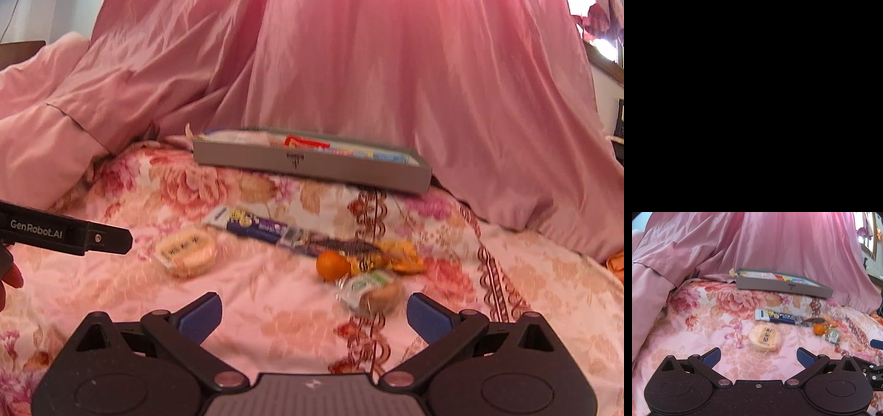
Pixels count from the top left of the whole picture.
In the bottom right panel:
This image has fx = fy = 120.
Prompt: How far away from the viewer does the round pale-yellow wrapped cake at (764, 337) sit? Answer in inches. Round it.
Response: 10 in

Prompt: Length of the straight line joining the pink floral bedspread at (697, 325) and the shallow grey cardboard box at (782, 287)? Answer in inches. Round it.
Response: 10 in

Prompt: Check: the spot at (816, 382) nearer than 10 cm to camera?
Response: yes

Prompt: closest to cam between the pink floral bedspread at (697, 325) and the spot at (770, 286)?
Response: the pink floral bedspread at (697, 325)

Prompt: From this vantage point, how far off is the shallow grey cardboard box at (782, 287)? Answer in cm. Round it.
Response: 33 cm

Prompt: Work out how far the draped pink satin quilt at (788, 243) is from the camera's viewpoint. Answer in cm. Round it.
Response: 49 cm

